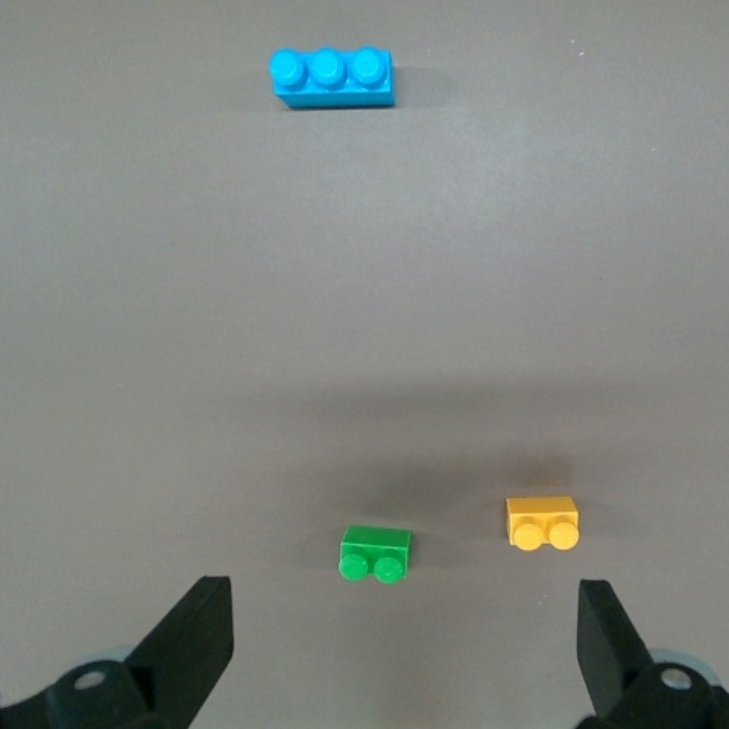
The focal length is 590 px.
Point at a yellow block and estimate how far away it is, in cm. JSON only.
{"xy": [542, 523], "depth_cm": 52.9}
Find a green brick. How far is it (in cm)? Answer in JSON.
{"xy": [375, 555], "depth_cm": 53.4}
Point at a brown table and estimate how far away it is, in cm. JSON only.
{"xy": [716, 272], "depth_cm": 52.6}
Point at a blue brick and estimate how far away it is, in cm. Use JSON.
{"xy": [333, 73], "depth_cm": 45.4}
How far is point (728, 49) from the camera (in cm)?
49.2
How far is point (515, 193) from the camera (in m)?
0.516
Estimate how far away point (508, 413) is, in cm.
55.3
